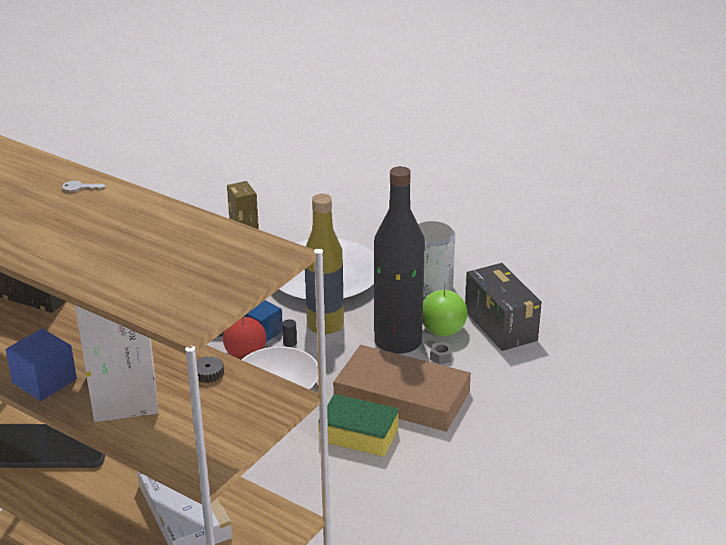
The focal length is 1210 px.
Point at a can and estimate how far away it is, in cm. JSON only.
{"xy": [437, 256], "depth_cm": 196.5}
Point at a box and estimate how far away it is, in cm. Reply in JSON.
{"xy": [405, 386], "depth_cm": 176.2}
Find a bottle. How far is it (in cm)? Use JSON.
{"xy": [331, 267], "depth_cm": 186.7}
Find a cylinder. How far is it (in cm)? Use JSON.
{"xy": [289, 332], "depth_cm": 189.0}
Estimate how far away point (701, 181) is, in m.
2.34
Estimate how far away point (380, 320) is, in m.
1.87
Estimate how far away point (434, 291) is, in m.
2.00
